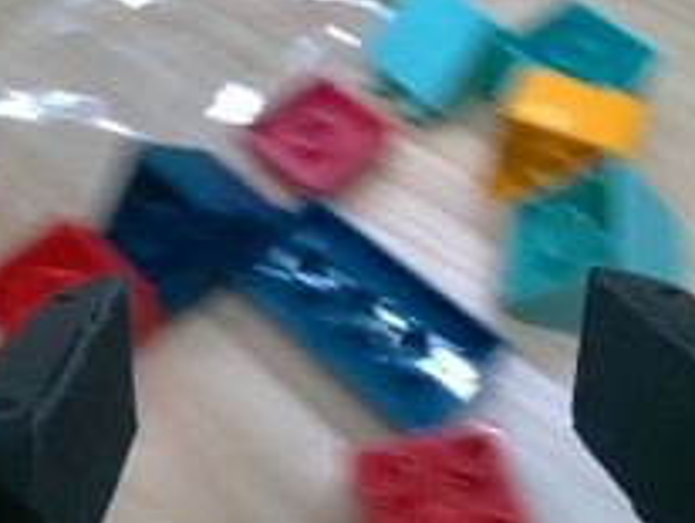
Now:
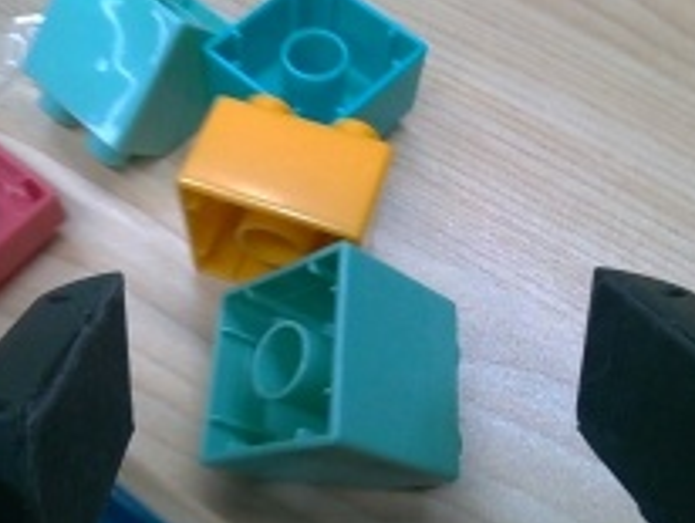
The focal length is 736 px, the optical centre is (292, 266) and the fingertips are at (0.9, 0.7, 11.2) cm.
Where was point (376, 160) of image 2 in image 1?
[631, 108]
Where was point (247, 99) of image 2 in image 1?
[540, 68]
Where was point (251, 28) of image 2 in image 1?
[529, 31]
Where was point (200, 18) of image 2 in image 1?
[494, 21]
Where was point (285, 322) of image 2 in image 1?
[569, 211]
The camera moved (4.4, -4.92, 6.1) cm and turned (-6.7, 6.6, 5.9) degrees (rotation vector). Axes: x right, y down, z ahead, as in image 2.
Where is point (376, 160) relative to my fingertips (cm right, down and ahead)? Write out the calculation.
Match in image 1: (631, 108)
Lens distortion: small
Corrected for the turn = (631, 108) rotated by (6.7, -6.6, -5.9) degrees = (521, -5)
Parallax in y = -5 − 160 = -165 px
Pixels from centre = -5 − 266 = -271 px
Depth = (focal length × move down − pixels from centre × move ahead) ÷ parallax = (736 × (-4.92) − (-271) × 6.1) ÷ (-165) = (-3621.12 − (-1653.1)) ÷ (-165) = -1968.02 ÷ (-165) = 11.9 cm
Right of the camera = (x − centre x) × depth ÷ focal length = (376 − 292) × 11.9 ÷ 736 = 1.4 cm
Down from the camera = (y − centre y) × depth ÷ focal length = (160 − 266) × 11.9 ÷ 736 = -1.7 cm
From the fingertips = (right, down, depth) − fingertips = (1.4, -1.7, 11.9) − (0.9, 0.7, 11.2) = (0.5, -2.4, 0.7) cm
Would closing now pinch that exact spot? no
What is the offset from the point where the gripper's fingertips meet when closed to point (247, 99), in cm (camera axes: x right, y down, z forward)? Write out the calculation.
Match in image 1: (540, 68)
Lens distortion: small
Corrected for the turn = (540, 68) rotated by (6.7, -6.6, -5.9) degrees = (431, -41)
Parallax in x = 431 − 247 = 184 px
Pixels from centre = 431 − 292 = 139 px
Depth = (focal length × move right − pixels from centre × move ahead) ÷ parallax = (736 × 4.4 − 139 × 6.1) ÷ 184 = (3238.4 − 847.9) ÷ 184 = 2390.5 ÷ 184 = 13.0 cm
Right of the camera = (x − centre x) × depth ÷ focal length = (247 − 292) × 13.0 ÷ 736 = -0.8 cm
Down from the camera = (y − centre y) × depth ÷ focal length = (99 − 266) × 13.0 ÷ 736 = -2.9 cm
From the fingertips = (right, down, depth) − fingertips = (-0.8, -2.9, 13.0) − (0.9, 0.7, 11.2) = (-1.7, -3.6, 1.8) cm
Would closing now pinch that exact spot? no
